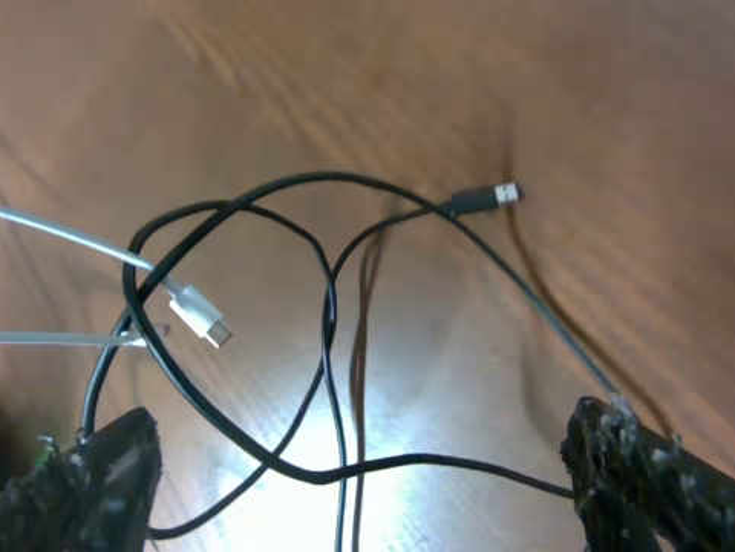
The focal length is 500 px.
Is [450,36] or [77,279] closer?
[450,36]

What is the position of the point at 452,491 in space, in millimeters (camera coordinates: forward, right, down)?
(297, 50, 128)

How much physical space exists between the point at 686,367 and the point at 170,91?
42.9 cm

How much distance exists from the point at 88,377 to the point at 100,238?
0.121 m

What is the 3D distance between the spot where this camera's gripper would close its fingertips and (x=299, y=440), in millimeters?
257

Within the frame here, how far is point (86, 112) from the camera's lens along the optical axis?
18.08 inches

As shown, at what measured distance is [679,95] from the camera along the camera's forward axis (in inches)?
11.25

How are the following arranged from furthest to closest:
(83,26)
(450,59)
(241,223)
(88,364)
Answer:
(83,26), (88,364), (241,223), (450,59)

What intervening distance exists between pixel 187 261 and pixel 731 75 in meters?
0.375

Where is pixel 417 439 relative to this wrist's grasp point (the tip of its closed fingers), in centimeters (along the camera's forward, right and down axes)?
(21.4, 3.4, 6.6)

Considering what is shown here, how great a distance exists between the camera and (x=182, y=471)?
365mm

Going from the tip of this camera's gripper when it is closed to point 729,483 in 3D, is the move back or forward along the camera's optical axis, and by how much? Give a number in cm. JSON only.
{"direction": "back", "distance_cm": 2.9}

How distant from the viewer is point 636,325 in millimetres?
277

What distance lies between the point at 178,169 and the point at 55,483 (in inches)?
14.87

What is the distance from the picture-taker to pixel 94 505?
78 mm

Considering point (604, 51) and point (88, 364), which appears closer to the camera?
point (604, 51)

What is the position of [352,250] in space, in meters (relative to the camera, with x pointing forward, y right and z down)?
(0.342, -0.010, -0.017)

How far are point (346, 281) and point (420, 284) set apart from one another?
0.052 m

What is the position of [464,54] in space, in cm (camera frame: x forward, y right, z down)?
(33.4, 6.5, -14.9)

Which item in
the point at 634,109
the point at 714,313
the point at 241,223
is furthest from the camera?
the point at 241,223

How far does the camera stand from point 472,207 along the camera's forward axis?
31.6cm

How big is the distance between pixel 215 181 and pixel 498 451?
0.285m

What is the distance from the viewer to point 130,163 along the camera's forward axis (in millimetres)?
430

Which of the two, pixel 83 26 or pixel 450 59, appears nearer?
pixel 450 59

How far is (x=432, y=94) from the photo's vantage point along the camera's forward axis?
33.9cm

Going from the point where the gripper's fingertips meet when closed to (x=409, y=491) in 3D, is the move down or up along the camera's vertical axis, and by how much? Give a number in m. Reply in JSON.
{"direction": "down", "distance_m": 0.098}

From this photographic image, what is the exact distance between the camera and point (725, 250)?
0.268m
